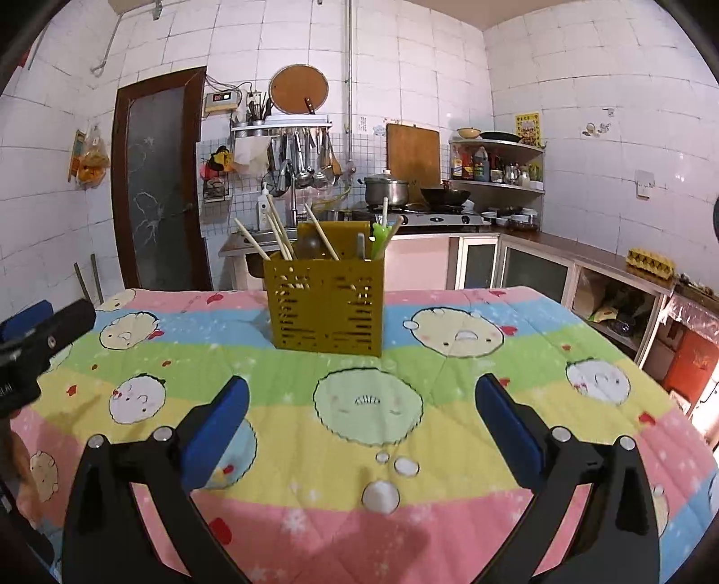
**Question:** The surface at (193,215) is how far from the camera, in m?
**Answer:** Roughly 1.418 m from the viewpoint.

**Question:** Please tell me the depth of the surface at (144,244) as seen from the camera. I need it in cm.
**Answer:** Close to 134.8 cm.

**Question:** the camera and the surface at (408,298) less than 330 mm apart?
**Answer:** No

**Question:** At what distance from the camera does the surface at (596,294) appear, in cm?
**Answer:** 106.2 cm from the camera.

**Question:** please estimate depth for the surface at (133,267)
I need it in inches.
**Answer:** Depth: 53.2 in.

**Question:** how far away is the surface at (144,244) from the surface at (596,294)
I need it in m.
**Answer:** Close to 2.655 m.

